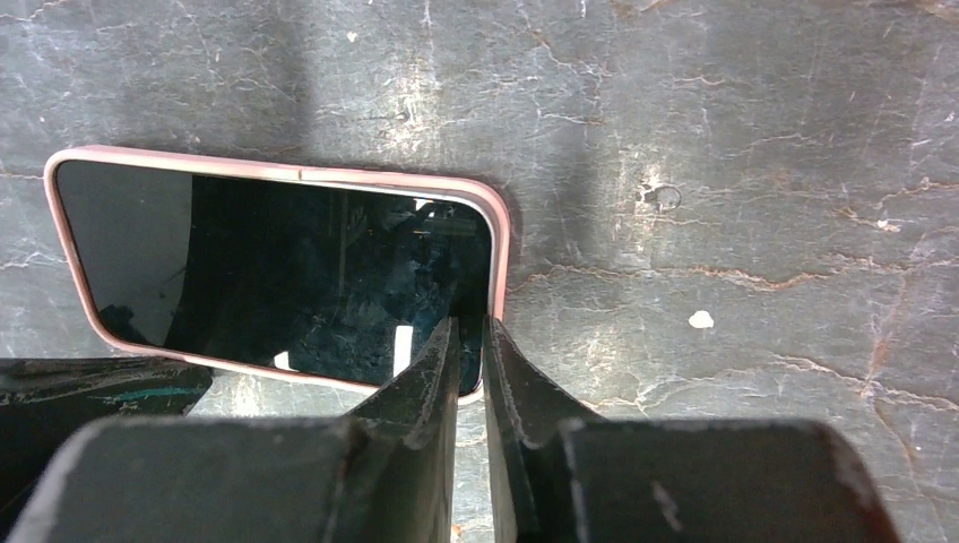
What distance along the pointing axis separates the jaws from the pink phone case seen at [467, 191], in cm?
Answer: The fingertips would draw level with the pink phone case seen at [467, 191] after a forward move of 3.0 cm.
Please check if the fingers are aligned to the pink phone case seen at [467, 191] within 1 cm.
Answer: No
